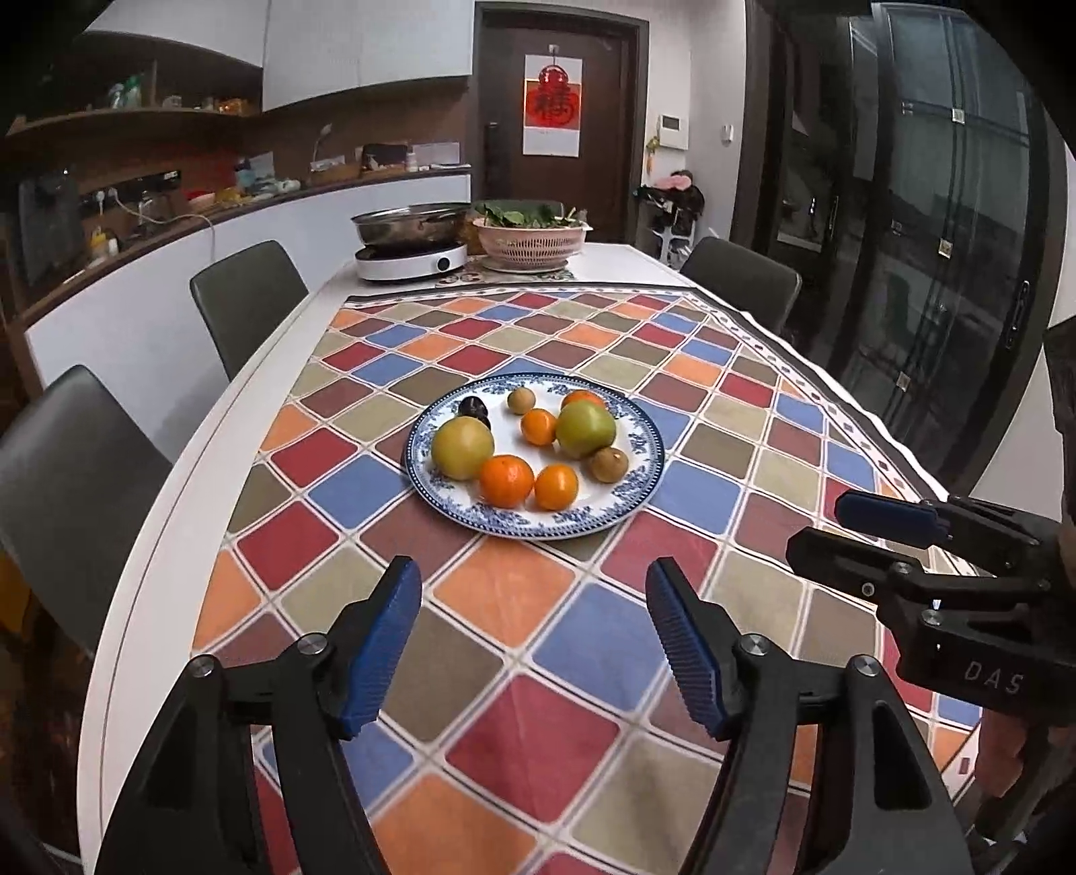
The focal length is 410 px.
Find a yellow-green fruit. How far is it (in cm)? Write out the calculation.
Location: (463, 448)
Edges: (443, 476), (477, 420)
Span in the image = sqrt((477 - 443)**2 + (476 - 420)**2) = 66 px
True span ~ 4.8 cm
Distance from the camera = focal length * true span / span in the image = 410 * 4.8 / 66 = 29.8 cm
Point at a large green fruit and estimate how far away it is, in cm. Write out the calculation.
Location: (586, 431)
Edges: (556, 440), (611, 414)
Span in the image = sqrt((611 - 556)**2 + (440 - 414)**2) = 61 px
True span ~ 4.8 cm
Distance from the camera = focal length * true span / span in the image = 410 * 4.8 / 61 = 32.3 cm
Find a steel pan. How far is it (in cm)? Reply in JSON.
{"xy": [412, 243], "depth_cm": 72.3}
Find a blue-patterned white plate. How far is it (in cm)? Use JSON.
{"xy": [636, 465], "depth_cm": 32.9}
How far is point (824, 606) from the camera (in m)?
0.23
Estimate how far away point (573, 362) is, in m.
0.49
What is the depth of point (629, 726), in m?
0.18
